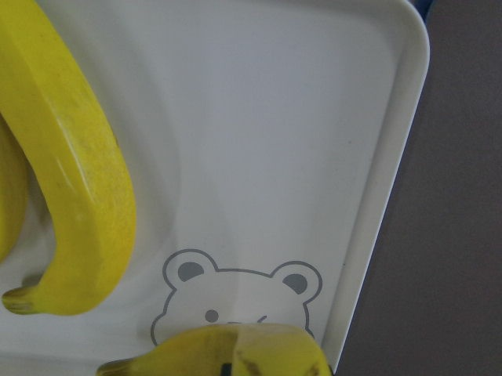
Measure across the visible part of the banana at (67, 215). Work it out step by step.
Physical size ≈ 14.5 cm
Edge pixels: (66, 47), (69, 314)
Size in pixels = √((69 - 66)² + (314 - 47)²) = 267 px
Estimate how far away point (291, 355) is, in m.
0.15
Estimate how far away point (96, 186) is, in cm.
17.2
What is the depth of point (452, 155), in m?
0.21
